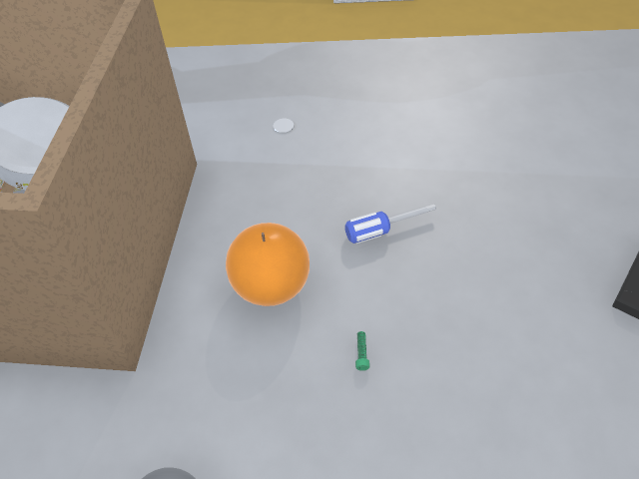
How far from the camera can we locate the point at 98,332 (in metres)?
0.487

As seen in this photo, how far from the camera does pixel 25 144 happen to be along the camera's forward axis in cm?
52.1

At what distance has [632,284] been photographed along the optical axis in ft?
1.844

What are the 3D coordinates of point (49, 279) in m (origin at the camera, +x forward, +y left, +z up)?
(0.429, 0.191, -0.029)

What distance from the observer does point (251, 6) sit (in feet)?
6.745

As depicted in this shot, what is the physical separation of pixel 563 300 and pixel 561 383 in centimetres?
8.6

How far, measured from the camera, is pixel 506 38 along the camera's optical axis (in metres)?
0.830

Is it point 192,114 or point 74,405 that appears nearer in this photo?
point 74,405

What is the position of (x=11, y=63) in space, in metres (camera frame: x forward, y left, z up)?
(0.590, 0.300, 0.172)

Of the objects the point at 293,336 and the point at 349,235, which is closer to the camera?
the point at 293,336

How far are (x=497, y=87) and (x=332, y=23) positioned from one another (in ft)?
4.360

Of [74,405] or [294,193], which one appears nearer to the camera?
[74,405]

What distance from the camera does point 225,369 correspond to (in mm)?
539

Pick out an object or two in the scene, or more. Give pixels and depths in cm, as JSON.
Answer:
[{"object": "bolt", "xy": [361, 352], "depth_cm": 53.4}, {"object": "coin", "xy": [284, 126], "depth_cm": 73.1}]

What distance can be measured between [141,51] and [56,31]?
103 millimetres

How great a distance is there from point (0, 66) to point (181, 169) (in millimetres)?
198

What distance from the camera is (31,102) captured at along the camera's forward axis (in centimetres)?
54.3

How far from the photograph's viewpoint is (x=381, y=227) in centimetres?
60.8
